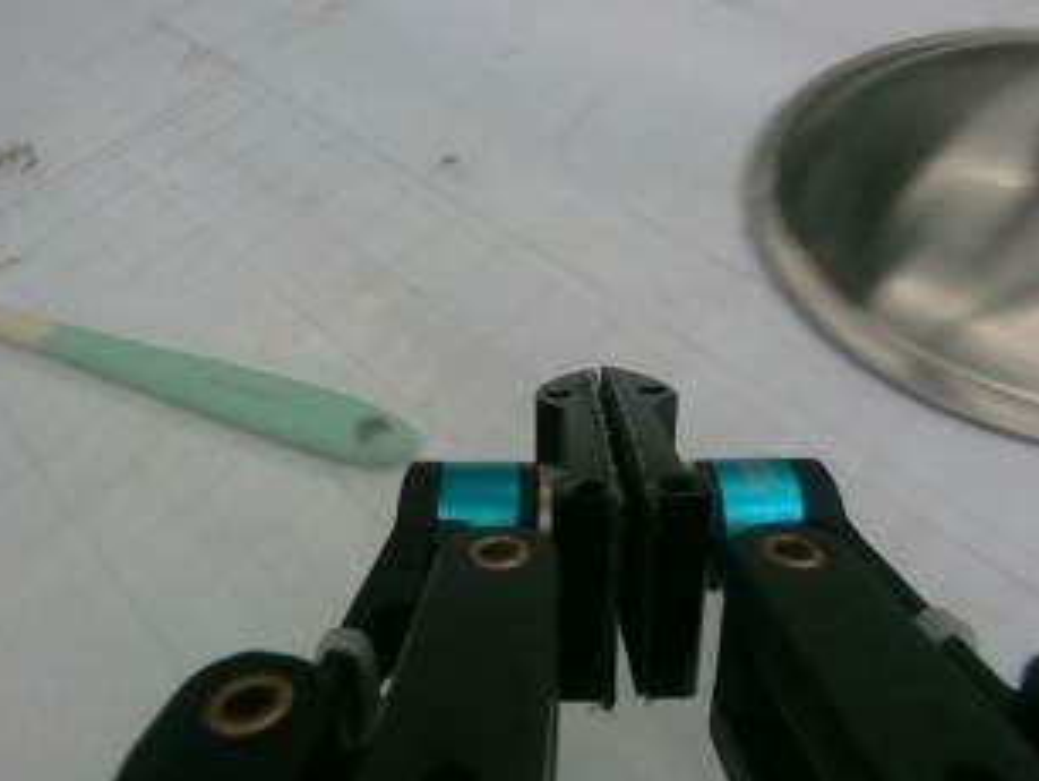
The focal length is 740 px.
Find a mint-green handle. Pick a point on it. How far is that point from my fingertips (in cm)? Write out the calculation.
Where the fingertips would meet: pixel (581, 448), depth: about 11.2 cm
Mint-green handle: pixel (300, 415), depth: about 17.0 cm
Forward = object depth - fingertip depth = 17.0 - 11.2 = 5.8 cm
Right of the fingertips: about -6.0 cm
Down from the fingertips: about -0.4 cm
Total distance = sqrt(forward^2 + right^2 + down^2) = sqrt(5.8^2 + (-6.0)^2 + (-0.4)^2) = 8.4 cm
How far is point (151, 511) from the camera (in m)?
0.164
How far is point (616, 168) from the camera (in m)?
0.211
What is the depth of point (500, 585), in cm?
6.4
